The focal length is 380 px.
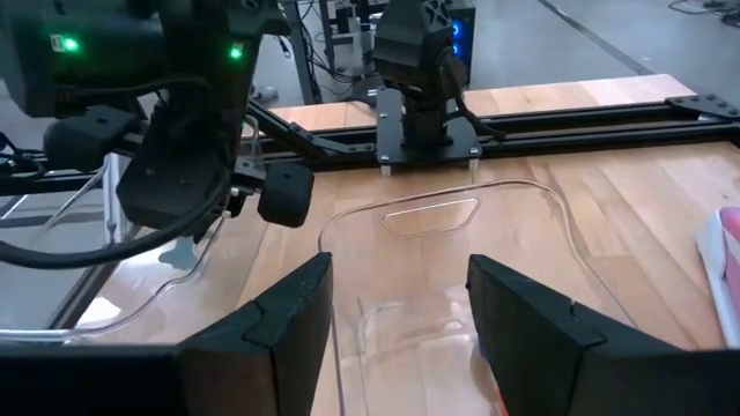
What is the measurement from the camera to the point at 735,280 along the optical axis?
0.914 ft

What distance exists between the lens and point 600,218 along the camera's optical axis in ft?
1.241

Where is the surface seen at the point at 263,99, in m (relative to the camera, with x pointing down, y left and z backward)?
(-0.674, 0.662, -2.346)

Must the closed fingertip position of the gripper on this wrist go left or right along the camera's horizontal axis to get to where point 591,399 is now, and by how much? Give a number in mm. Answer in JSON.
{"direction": "right", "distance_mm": 24}

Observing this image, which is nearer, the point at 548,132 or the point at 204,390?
the point at 204,390

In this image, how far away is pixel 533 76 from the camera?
247.6cm

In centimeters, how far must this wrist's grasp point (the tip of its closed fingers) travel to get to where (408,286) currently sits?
23.9

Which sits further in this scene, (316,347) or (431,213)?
(431,213)

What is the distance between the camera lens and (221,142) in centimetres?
23.3

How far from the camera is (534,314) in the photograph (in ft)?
0.235

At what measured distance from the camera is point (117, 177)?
0.427 meters

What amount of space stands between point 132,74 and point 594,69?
292.4cm

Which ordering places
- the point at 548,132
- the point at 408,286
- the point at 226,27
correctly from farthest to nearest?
the point at 548,132
the point at 408,286
the point at 226,27

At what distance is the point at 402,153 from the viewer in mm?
457

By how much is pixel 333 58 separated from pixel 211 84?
220.1 centimetres

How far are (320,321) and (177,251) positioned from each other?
0.368 meters

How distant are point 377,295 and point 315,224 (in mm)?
119

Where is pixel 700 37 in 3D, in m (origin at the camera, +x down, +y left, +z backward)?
(-1.228, -2.402, -2.688)

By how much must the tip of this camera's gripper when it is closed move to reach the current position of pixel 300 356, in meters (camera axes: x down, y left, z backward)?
(0.010, 0.024, 0.037)

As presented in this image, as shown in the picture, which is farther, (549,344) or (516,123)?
(516,123)

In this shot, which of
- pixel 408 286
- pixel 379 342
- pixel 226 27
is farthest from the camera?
pixel 408 286

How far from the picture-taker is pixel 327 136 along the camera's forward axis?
0.512m

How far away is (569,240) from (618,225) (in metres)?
0.055

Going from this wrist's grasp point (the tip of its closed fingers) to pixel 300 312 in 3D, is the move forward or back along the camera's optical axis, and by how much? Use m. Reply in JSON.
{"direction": "back", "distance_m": 0.039}

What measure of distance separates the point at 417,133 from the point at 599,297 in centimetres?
25.6

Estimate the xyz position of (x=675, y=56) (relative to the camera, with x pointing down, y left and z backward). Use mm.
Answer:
(-1022, -2079, -2505)

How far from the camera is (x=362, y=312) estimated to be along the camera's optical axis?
325 millimetres
